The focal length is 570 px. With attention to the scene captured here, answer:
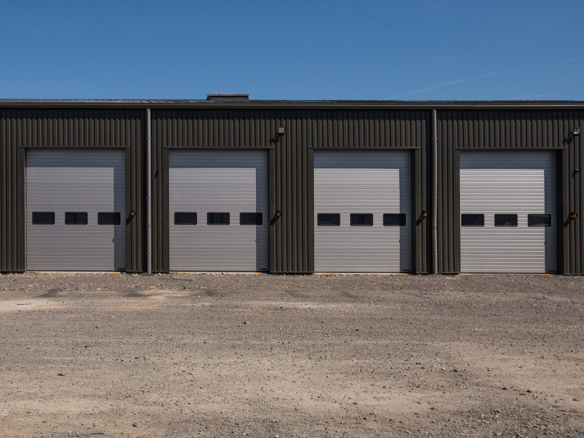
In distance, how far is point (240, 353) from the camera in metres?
7.75

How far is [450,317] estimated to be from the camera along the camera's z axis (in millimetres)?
10769

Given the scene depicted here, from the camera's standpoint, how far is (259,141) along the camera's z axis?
17067mm

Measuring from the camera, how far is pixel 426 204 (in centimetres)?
1763

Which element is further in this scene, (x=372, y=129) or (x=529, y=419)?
(x=372, y=129)

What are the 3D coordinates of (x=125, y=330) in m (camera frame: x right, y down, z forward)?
(-2.68, 1.79, 9.03)

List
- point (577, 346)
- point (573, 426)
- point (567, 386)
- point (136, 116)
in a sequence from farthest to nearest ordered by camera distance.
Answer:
1. point (136, 116)
2. point (577, 346)
3. point (567, 386)
4. point (573, 426)

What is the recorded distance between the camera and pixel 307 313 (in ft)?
35.7

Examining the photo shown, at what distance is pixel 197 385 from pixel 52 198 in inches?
486

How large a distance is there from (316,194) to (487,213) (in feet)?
17.3

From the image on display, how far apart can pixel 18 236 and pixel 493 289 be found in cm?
1332

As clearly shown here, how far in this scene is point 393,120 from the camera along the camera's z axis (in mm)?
17419

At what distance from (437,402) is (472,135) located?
13.1m

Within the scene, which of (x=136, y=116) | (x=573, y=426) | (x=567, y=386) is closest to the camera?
(x=573, y=426)

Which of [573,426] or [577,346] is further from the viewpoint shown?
[577,346]

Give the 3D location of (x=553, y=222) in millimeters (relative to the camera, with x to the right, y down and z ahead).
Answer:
(7912, 68, 18150)

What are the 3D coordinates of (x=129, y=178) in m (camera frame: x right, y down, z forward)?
(-4.95, -1.22, 16.78)

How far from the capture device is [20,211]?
646 inches

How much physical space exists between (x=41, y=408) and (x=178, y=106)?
1242 centimetres

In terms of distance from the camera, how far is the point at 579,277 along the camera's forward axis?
1781 centimetres

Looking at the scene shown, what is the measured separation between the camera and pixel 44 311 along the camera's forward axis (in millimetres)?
10573

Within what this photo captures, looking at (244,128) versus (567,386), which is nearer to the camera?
(567,386)

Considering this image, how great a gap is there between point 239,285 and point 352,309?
13.6 feet
